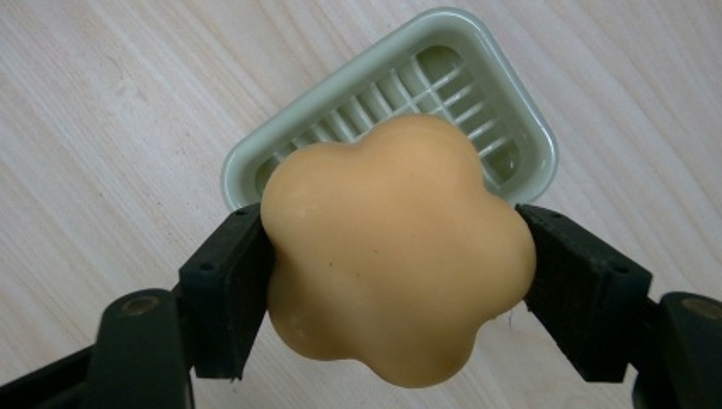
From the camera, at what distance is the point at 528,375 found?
187mm

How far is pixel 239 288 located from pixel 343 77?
0.100 meters

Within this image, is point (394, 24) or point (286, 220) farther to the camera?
point (394, 24)

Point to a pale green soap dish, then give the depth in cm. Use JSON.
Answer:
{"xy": [518, 111], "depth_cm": 14.5}

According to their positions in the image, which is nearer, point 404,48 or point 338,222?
point 338,222

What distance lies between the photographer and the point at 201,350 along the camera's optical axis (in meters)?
0.068

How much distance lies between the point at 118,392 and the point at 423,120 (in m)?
0.064

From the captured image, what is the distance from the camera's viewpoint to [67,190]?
0.585 ft

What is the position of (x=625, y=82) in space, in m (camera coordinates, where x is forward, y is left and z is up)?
(0.173, -0.125, 0.057)

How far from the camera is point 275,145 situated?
15.0 cm

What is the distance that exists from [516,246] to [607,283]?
1.6 cm

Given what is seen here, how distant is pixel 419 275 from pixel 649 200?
0.170 m

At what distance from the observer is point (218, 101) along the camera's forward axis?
0.174 metres

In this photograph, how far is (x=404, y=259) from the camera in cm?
6.8

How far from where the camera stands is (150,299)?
0.216 ft

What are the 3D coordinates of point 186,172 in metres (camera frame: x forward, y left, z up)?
(0.177, 0.083, 0.015)

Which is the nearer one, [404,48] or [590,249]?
[590,249]

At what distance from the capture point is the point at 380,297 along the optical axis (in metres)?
0.069
